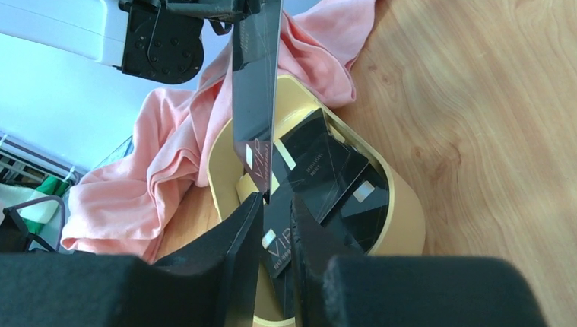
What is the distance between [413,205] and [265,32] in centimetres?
10.1

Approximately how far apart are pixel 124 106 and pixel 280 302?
0.56m

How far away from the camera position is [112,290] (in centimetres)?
3.2

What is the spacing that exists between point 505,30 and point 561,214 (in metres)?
0.12

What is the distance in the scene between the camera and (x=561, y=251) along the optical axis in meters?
0.12

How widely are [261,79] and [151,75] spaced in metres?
0.19

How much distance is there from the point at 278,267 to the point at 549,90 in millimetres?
166

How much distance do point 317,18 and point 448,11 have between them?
141 mm

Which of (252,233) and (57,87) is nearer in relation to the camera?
(252,233)

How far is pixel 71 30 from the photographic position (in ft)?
0.83

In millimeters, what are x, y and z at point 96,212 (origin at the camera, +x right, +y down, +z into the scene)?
(-185, 47, 314)

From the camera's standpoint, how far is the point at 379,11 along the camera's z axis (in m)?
0.29

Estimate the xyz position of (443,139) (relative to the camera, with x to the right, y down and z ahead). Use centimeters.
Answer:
(8.7, -1.3, 18.2)

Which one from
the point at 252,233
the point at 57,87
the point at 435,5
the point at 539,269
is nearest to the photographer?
the point at 252,233

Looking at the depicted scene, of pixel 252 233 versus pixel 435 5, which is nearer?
pixel 252 233

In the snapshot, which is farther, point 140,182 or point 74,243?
point 140,182

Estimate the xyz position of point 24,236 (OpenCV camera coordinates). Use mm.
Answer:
(-341, 94, 420)

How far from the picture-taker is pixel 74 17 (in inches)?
9.76

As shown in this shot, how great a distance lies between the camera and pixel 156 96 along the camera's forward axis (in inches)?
16.34

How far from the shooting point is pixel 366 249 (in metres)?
0.16

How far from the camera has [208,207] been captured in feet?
1.05

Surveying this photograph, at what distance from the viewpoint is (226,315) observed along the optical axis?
0.216ft

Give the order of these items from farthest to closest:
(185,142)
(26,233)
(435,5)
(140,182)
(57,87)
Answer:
(57,87), (26,233), (140,182), (185,142), (435,5)
